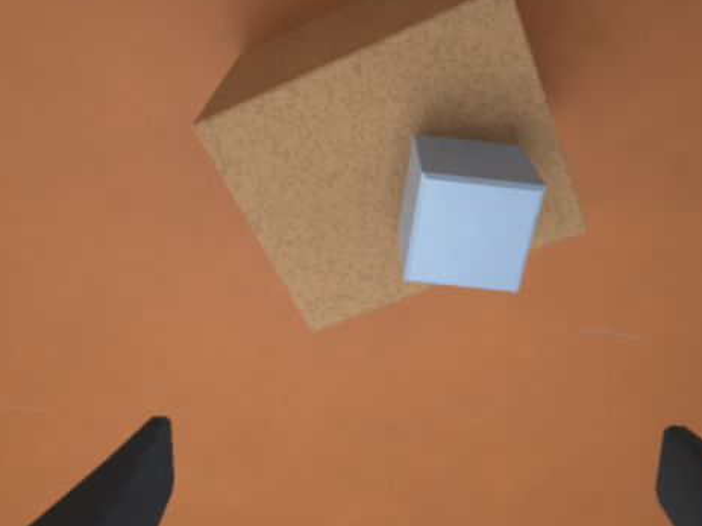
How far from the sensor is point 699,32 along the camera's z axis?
0.275 m

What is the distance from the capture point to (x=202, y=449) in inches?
15.24

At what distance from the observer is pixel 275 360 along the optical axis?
1.171ft

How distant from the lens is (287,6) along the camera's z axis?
272mm

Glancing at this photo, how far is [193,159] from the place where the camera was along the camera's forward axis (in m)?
0.304

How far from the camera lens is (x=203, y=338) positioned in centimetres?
35.1

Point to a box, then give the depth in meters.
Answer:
(358, 118), 0.199 meters

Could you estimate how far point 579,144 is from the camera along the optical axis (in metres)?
0.299

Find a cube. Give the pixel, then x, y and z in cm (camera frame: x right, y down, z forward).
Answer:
[467, 212], at (3.0, -1.3, 17.8)

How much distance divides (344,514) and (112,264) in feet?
0.658

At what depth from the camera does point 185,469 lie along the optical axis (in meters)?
0.395

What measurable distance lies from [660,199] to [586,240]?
3.7 cm

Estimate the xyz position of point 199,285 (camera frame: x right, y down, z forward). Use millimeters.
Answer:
(-73, 11, 336)

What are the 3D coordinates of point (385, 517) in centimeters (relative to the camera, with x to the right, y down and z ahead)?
(2.1, 15.0, 41.3)
